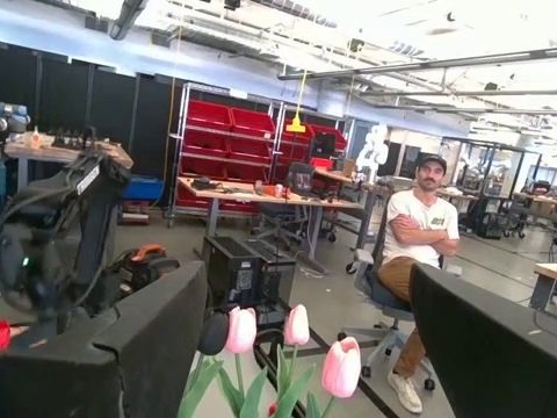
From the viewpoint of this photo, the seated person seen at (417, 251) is 2.2 meters away.
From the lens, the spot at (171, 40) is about 4.9 meters away.
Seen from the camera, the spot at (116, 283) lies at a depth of 0.5 meters.
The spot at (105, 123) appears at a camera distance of 4.1 meters.
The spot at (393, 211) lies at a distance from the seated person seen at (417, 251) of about 0.3 meters.
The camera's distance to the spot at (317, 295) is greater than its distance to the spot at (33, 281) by 2.9 meters.
